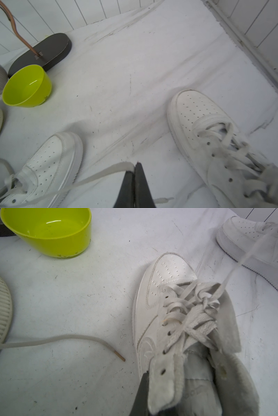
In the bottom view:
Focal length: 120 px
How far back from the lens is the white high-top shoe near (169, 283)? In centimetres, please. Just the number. 13.7
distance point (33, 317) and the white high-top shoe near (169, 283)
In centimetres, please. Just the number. 18.4
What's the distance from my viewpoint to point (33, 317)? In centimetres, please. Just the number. 17.2
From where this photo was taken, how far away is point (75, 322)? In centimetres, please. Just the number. 17.5
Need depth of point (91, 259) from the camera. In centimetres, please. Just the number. 22.1
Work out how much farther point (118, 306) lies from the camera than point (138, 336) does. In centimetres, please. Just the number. 5.4
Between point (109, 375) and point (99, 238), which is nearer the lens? point (109, 375)
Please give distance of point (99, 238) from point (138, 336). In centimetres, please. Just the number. 21.3
